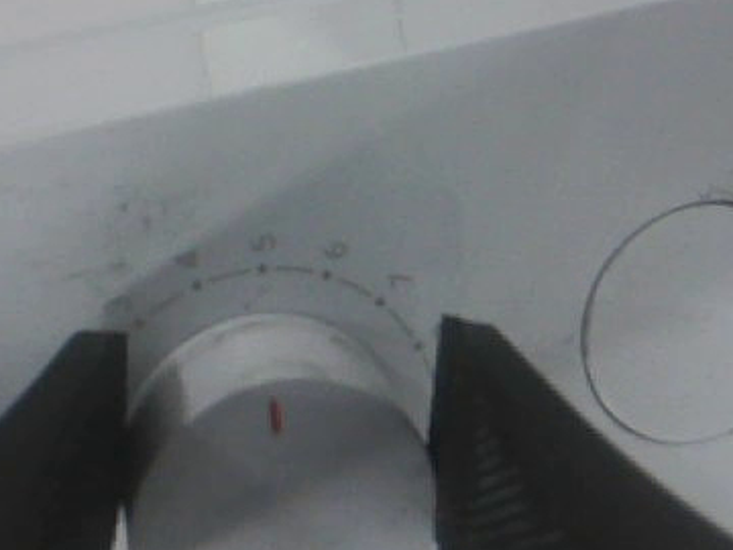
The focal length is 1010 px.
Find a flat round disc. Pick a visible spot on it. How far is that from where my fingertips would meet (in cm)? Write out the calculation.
Where the fingertips would meet: at (278, 408), depth ≈ 12.0 cm
Flat round disc: at (695, 320), depth ≈ 14.0 cm
Forward = object depth − fingertip depth = 14.0 − 12.0 = 2.0 cm
Right of the fingertips ≈ 5.7 cm
Down from the fingertips ≈ -0.7 cm
Total distance = √(forward² + right² + down²) = √(2.0² + 5.7² + (-0.7)²) = 6.1 cm
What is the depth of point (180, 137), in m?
0.121
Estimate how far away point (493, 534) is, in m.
0.095
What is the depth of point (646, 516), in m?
0.079
